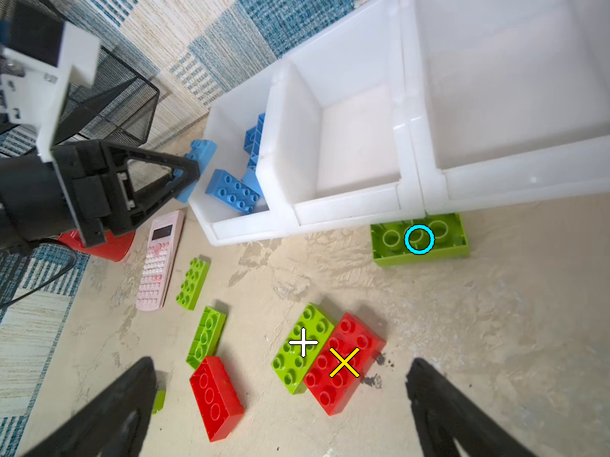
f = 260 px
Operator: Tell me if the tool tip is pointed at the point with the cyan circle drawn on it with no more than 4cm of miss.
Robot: no
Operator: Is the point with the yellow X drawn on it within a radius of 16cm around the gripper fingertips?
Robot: yes
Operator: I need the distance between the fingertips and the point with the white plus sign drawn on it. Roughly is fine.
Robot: About 13cm from the point with the white plus sign drawn on it.
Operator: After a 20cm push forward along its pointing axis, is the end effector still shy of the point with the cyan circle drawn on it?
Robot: no
